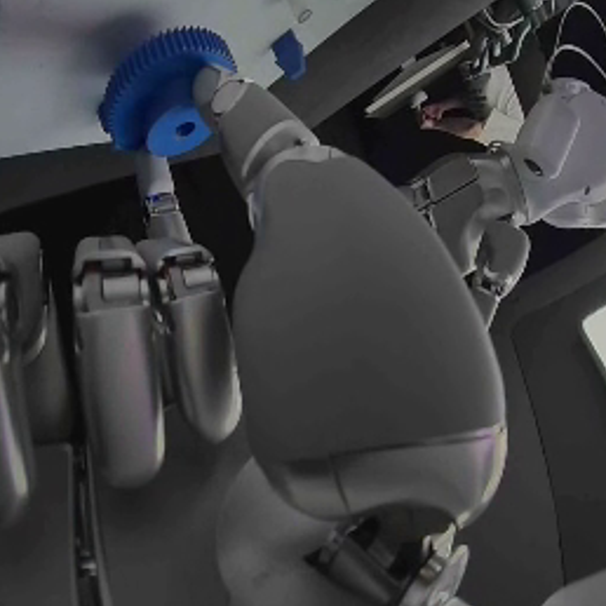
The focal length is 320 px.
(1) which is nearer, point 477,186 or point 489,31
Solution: Point 477,186.
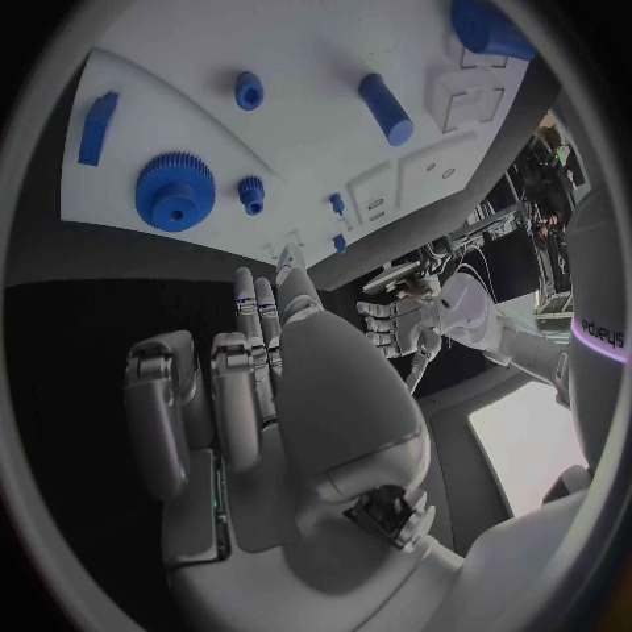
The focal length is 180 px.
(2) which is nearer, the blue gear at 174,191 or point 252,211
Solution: The blue gear at 174,191.
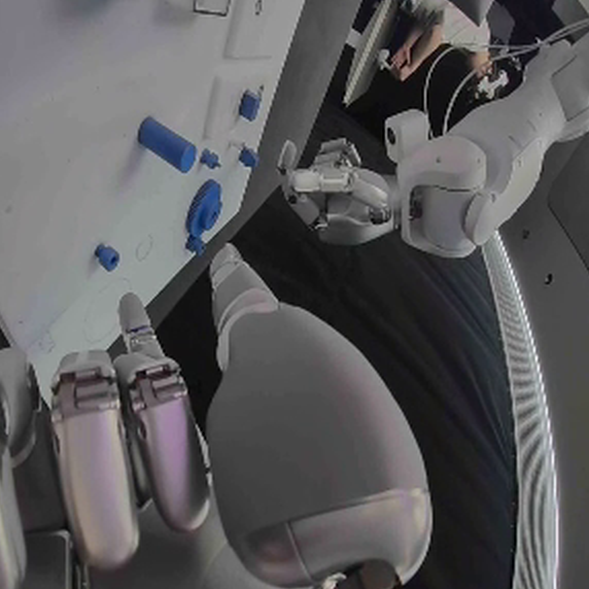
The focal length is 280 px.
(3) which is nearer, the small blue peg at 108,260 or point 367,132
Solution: The small blue peg at 108,260.
